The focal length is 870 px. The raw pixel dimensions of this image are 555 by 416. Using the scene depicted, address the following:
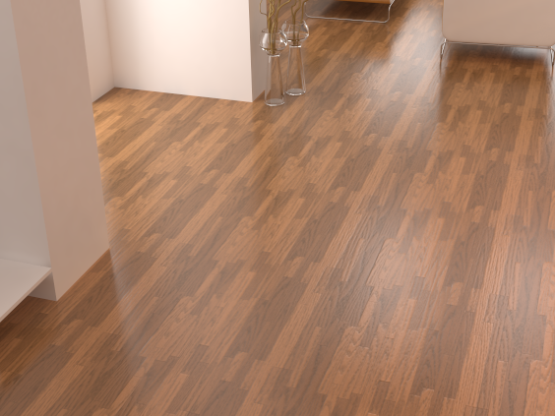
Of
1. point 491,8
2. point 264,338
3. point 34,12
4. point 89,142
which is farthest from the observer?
point 491,8

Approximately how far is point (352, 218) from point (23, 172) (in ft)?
5.89

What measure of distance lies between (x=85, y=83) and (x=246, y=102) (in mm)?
2313

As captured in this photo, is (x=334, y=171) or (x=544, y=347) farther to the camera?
(x=334, y=171)

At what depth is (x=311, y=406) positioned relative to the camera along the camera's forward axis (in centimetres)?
349

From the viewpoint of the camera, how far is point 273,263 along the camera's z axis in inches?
173

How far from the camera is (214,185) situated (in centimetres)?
516

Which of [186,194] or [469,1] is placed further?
[469,1]

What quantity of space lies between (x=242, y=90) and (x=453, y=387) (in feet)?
10.8

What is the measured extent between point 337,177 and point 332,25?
3105 mm

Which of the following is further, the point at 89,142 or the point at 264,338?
the point at 89,142

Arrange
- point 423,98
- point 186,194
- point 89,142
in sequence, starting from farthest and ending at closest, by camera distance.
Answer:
point 423,98 → point 186,194 → point 89,142

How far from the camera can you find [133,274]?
4345 millimetres

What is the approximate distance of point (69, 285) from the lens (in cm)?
425

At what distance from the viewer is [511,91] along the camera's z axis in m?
6.38

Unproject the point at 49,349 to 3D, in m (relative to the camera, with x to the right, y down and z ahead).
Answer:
(-0.98, 0.61, 3.85)

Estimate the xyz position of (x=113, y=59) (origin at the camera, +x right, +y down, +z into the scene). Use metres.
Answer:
(-1.23, -1.12, 6.53)

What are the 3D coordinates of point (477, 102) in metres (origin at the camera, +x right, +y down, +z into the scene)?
(1.44, -0.76, 6.21)

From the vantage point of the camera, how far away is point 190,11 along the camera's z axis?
6.12 m

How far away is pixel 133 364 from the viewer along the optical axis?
3.74m

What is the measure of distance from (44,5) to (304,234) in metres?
1.79

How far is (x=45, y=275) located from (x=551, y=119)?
3.60 m

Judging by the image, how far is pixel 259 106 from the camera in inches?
245
